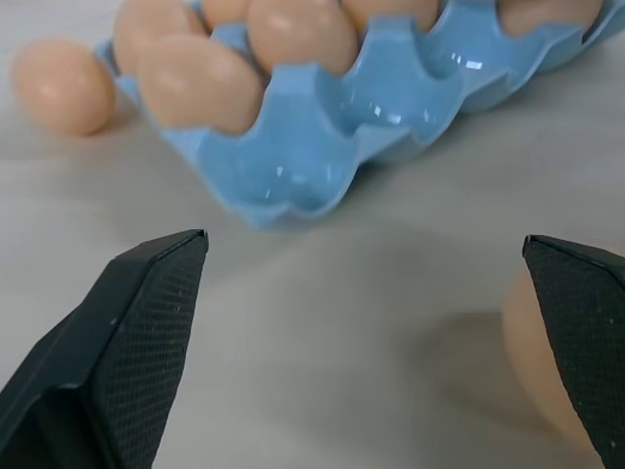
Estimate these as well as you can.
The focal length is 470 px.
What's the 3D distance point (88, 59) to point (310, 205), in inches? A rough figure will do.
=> Straight line: 5 in.
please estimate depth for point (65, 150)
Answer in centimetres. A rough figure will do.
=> 21 cm.
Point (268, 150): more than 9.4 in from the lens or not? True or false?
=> False
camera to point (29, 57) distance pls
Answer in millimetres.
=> Depth: 197 mm.
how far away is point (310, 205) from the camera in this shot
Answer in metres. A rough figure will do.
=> Point (310, 205) sits about 0.15 m away.
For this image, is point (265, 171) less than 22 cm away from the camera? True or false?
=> True
